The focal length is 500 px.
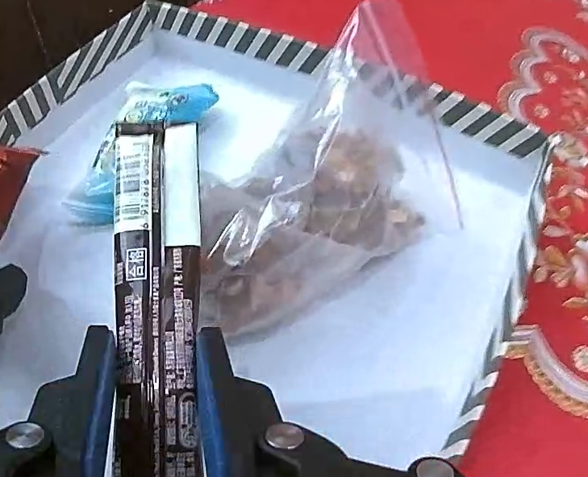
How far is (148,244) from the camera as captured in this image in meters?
0.129

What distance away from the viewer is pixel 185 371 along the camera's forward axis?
0.377 feet

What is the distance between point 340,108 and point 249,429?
0.113 meters

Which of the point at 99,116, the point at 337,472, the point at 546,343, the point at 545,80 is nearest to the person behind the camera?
the point at 337,472

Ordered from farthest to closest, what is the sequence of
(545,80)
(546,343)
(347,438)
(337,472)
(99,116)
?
(545,80) > (99,116) > (546,343) > (347,438) > (337,472)

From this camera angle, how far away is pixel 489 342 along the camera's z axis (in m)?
0.161

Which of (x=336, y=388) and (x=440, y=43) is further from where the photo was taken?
(x=440, y=43)

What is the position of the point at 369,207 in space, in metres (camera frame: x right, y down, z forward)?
(0.027, -0.011, 0.174)

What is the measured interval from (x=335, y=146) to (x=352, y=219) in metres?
0.025

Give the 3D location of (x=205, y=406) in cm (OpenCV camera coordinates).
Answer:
(-1.7, 3.5, 9.8)

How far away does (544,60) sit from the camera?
0.297 metres

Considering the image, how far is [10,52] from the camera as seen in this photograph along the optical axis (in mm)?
409

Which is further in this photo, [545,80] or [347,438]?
[545,80]

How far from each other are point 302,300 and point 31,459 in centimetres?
12.2

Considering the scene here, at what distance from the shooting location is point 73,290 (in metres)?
0.181

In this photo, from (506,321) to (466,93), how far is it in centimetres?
16.3

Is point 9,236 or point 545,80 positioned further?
point 545,80

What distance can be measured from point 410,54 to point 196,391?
0.136m

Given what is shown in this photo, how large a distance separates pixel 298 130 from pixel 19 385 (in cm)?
13.6

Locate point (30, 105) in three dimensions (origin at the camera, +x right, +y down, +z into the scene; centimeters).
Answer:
(-12.2, -6.3, 20.4)

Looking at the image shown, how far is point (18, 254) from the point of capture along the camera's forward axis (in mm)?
188

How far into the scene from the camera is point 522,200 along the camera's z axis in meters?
0.213

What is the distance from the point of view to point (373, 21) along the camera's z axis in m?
0.162
